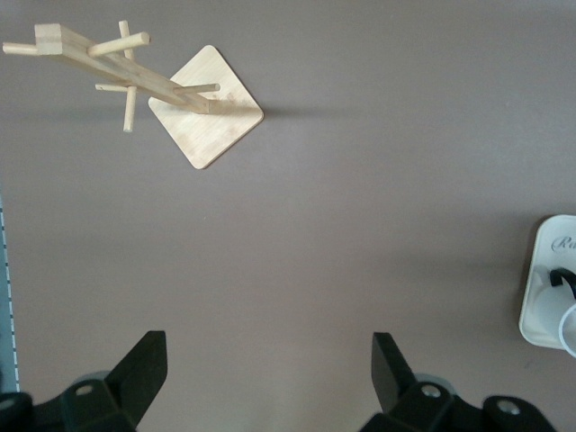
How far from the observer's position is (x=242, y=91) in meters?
0.607

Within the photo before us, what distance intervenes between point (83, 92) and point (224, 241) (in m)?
0.397

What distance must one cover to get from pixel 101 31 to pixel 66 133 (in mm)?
205

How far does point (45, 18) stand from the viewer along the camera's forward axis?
2.152 ft

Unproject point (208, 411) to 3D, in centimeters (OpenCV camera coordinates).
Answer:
(-16.9, 39.4, 71.1)

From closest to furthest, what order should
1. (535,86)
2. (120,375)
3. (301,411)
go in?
(120,375) → (535,86) → (301,411)

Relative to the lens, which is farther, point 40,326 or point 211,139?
point 40,326

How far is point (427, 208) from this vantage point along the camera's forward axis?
23.20 inches

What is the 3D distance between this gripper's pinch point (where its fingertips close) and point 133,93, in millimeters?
363

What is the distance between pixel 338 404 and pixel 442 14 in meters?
0.702

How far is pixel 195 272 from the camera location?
674 millimetres

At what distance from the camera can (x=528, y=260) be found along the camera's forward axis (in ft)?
1.882

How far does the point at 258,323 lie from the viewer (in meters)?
0.667

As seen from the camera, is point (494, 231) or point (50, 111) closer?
point (494, 231)

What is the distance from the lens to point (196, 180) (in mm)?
650

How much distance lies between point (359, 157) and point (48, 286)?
694 millimetres

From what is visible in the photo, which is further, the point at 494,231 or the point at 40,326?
the point at 40,326

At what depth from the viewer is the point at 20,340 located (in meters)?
0.765

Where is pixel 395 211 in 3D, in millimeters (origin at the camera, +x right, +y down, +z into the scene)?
(180, -15, 598)

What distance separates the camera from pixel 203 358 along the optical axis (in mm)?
696

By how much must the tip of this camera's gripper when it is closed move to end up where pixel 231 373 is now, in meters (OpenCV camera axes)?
(-0.107, 0.244, 0.526)

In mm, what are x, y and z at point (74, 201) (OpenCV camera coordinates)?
(-437, -38, 698)

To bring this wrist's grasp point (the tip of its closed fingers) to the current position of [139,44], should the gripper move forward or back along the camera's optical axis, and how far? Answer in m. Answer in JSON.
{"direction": "forward", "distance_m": 0.127}

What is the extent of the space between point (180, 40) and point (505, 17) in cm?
53.6

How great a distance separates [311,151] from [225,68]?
0.686 ft

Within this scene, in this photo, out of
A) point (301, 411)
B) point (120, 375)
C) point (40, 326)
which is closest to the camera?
point (120, 375)

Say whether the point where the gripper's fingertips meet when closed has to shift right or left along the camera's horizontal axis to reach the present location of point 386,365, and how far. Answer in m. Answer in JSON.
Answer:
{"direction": "right", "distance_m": 0.045}
